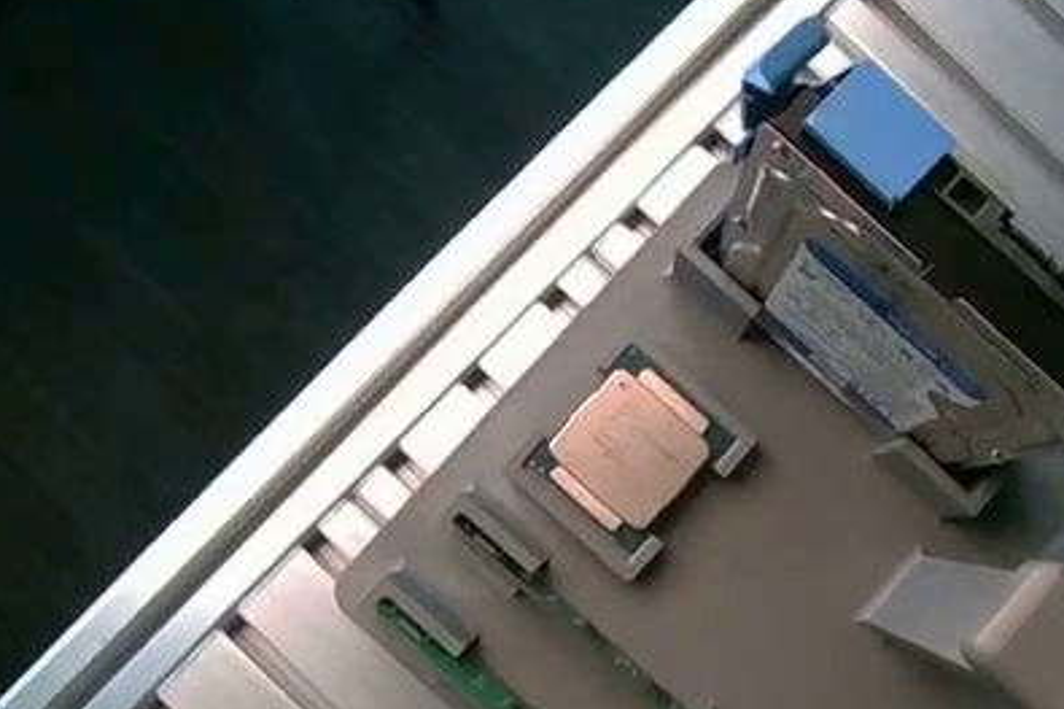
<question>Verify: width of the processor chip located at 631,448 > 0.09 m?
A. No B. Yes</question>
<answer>A.</answer>
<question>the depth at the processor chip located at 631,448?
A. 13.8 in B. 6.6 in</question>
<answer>A.</answer>
